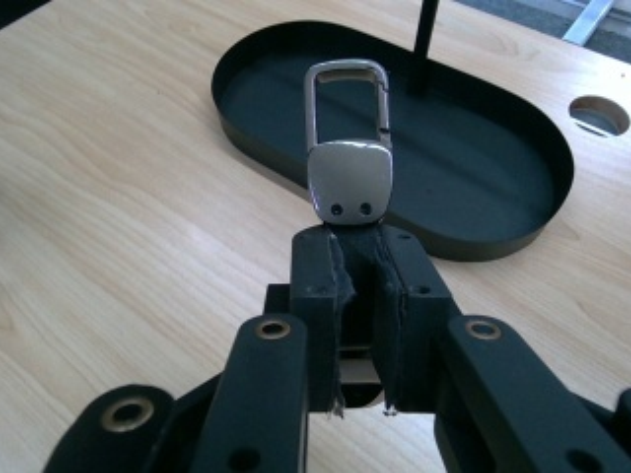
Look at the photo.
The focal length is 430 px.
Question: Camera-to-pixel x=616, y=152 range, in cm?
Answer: 34.8 cm

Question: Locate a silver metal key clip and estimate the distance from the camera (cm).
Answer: x=350, y=148, 11.2 cm

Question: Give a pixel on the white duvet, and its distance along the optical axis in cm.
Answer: white duvet not found

